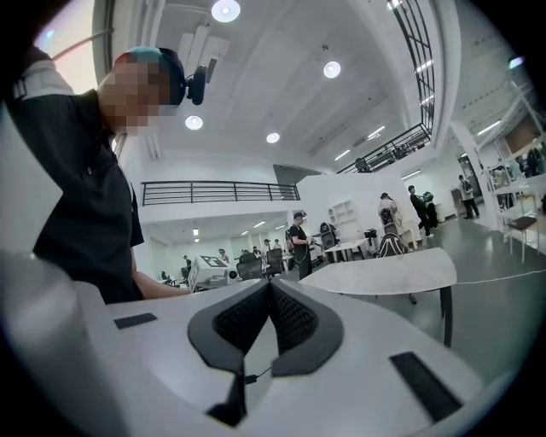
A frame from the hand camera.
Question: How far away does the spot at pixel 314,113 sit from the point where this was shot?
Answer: approximately 4.653 metres

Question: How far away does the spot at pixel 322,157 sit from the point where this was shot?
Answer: approximately 7.830 metres

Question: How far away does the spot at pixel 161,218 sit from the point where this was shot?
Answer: approximately 2.924 metres

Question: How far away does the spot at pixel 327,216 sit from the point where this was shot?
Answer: approximately 4.720 metres

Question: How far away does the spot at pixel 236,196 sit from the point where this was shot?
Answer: approximately 4.426 metres

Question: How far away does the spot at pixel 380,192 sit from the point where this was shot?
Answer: approximately 3.160 metres

